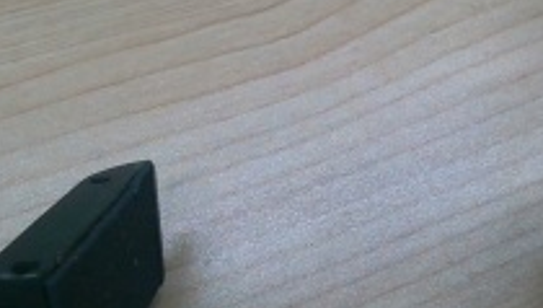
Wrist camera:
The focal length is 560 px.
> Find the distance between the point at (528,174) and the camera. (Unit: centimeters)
11.3cm
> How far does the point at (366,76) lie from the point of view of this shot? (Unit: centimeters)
12.7cm
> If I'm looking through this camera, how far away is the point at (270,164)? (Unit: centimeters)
11.8cm
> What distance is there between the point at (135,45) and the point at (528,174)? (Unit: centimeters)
9.3cm
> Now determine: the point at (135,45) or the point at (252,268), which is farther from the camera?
the point at (135,45)
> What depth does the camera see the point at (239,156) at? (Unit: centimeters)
11.9cm
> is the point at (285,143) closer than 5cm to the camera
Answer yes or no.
no
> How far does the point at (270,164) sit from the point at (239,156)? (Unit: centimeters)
0.7cm
